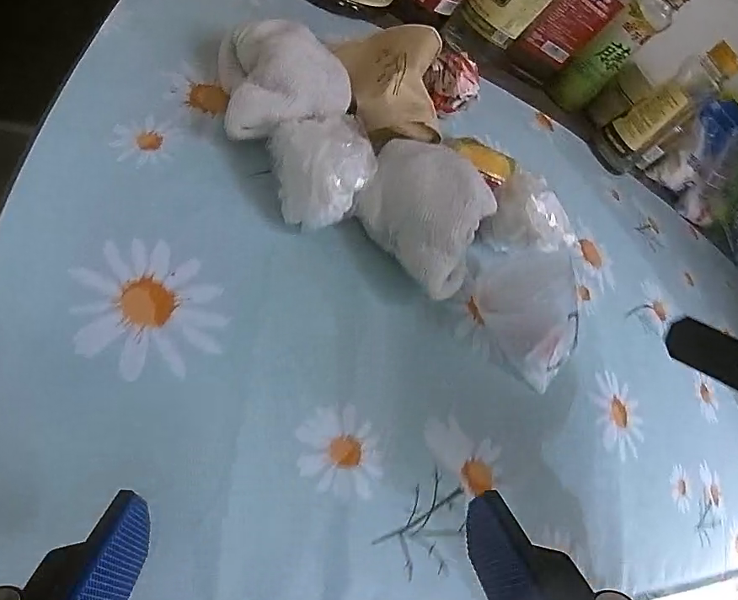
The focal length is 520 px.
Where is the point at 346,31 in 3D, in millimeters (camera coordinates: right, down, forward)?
(-12, -215, 377)

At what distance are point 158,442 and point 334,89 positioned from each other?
19.4 cm

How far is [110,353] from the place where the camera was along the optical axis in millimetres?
183

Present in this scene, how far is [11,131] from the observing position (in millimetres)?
391

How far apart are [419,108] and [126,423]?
22.2cm

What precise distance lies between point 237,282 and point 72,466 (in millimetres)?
106

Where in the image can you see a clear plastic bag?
(527, 308)

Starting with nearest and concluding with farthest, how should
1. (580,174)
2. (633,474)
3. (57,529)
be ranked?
1. (57,529)
2. (633,474)
3. (580,174)

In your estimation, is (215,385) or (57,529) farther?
(215,385)

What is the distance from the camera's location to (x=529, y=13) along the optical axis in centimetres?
39.5

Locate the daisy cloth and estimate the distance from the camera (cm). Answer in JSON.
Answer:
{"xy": [243, 393], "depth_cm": 20.4}

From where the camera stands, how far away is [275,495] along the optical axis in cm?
19.1

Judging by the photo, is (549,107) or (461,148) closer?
(461,148)

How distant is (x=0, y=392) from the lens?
15.3cm

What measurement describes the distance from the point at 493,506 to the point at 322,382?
130mm

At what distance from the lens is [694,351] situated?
17.9 cm

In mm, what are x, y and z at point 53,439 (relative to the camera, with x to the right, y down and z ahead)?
(-113, 48, 157)

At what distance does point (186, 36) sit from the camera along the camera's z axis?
287 millimetres

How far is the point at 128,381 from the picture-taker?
0.182m
